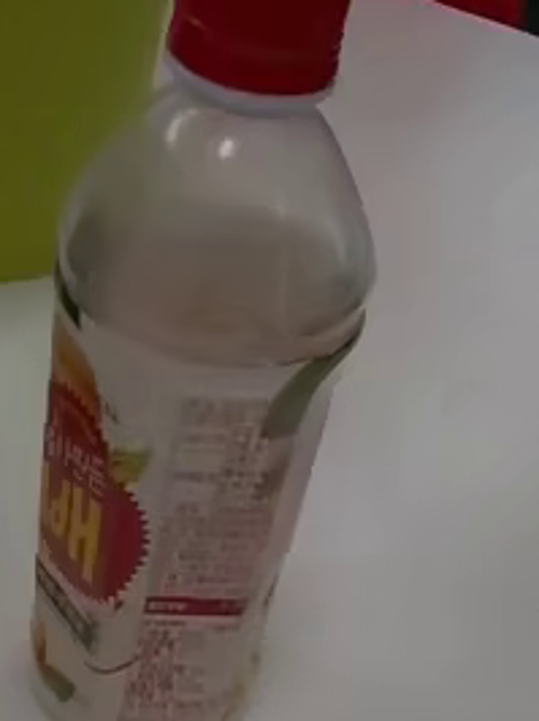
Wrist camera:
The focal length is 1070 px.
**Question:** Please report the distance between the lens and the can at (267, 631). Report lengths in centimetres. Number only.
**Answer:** not in this picture

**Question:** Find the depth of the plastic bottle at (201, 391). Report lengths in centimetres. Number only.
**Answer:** 21.4

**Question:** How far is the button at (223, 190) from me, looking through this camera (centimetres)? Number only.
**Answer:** can't see any button

